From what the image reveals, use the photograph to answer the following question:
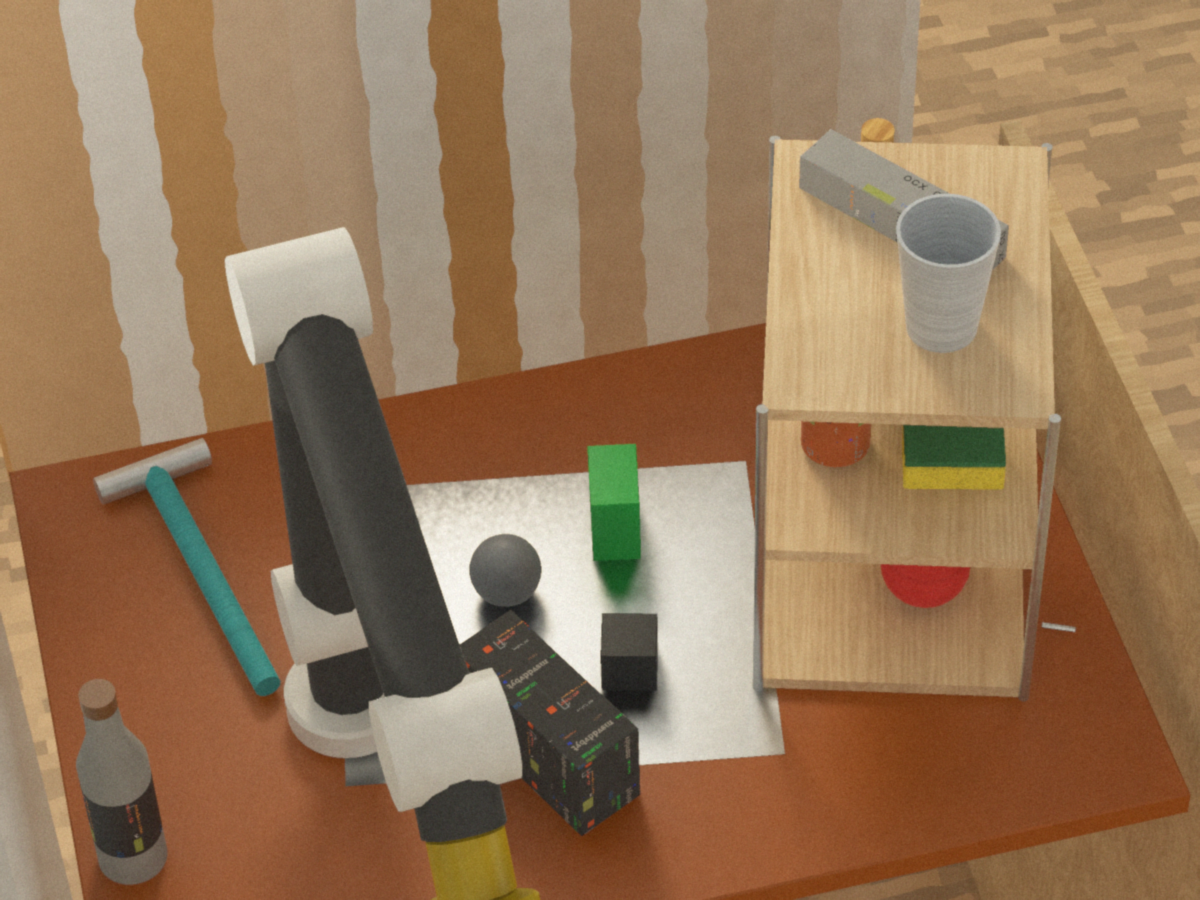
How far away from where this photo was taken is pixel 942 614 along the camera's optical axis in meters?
3.100

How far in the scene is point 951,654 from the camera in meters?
3.070

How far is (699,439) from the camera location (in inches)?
128.59

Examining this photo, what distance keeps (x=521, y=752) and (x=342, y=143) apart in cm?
69.3

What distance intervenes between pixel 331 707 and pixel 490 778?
489mm

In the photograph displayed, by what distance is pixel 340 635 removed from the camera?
2916 millimetres

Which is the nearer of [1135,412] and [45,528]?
[1135,412]

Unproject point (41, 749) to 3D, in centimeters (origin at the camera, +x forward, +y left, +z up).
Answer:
(415.8, 67.8, -36.4)

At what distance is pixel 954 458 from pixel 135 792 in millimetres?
750

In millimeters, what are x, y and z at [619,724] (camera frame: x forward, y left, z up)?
(2922, -17, -234)

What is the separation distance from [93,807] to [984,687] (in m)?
0.792

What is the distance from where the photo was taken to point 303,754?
303.2 cm

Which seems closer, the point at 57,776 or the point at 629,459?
the point at 629,459

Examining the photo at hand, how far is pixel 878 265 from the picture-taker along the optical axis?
2893mm

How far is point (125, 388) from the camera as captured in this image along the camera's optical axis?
3.514 metres

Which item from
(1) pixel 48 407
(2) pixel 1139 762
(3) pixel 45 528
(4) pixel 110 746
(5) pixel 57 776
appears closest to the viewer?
(4) pixel 110 746

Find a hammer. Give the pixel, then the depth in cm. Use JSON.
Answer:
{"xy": [193, 548], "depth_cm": 315.9}

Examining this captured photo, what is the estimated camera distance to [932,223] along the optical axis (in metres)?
2.802

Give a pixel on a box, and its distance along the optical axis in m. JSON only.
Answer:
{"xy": [614, 502], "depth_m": 3.111}
